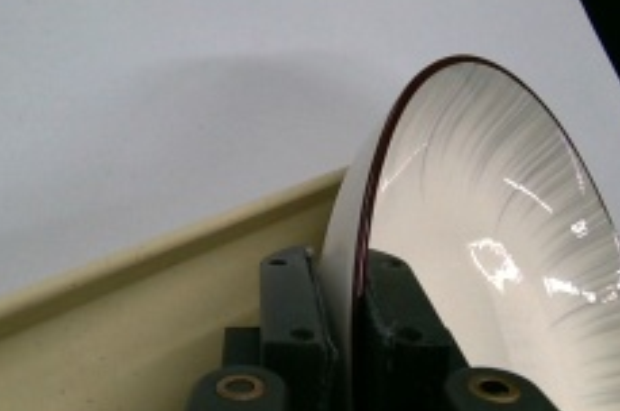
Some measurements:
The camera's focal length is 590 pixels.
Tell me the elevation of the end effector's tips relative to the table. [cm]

3.2 centimetres

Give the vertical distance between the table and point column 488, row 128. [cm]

2.8 centimetres

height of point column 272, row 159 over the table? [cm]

0.0 centimetres

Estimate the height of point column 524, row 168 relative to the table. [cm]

2.6 centimetres

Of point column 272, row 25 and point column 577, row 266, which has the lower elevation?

point column 272, row 25

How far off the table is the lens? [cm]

10.9 centimetres

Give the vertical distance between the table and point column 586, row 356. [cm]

1.7 centimetres

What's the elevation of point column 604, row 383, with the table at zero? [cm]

1.9 centimetres

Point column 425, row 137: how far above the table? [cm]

2.1 centimetres

